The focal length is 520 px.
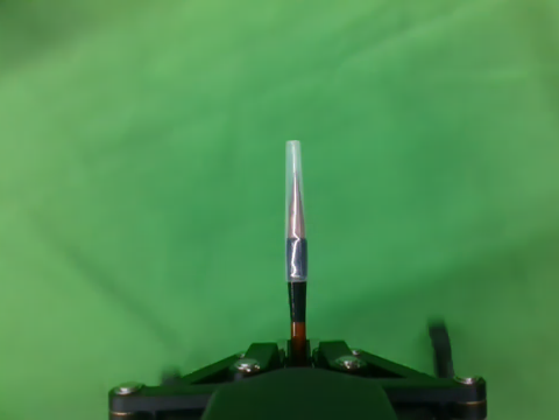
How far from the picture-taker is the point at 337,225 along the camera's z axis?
436 millimetres

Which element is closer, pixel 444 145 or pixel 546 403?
pixel 444 145

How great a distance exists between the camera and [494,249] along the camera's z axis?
453 mm

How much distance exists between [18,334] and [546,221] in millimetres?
480

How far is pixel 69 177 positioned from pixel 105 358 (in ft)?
0.671

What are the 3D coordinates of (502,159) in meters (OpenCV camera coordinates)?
(0.173, -0.039, 0.400)

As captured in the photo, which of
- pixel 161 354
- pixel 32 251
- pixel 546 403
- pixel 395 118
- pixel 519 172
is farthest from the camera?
pixel 546 403

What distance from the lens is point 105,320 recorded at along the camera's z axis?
492 mm

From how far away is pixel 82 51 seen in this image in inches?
13.74

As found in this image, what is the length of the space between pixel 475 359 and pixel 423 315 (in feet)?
0.307

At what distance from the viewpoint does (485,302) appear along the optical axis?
19.36 inches

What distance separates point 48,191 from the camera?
1.348 ft

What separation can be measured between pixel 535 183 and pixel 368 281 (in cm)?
16.3

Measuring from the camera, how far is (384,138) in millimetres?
389

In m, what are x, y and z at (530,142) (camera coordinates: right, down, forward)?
(0.191, -0.051, 0.392)

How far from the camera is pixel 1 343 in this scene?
1.653 ft

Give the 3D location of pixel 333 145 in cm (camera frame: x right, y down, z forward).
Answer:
(4.1, -4.9, 39.2)

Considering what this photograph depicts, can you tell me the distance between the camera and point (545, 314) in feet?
1.648

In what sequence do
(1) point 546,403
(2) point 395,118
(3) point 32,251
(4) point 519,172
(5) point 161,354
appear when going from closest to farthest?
(2) point 395,118, (4) point 519,172, (3) point 32,251, (5) point 161,354, (1) point 546,403

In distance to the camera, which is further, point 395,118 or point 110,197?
point 110,197

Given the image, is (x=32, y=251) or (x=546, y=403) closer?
(x=32, y=251)

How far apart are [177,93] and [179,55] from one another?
2.7 cm
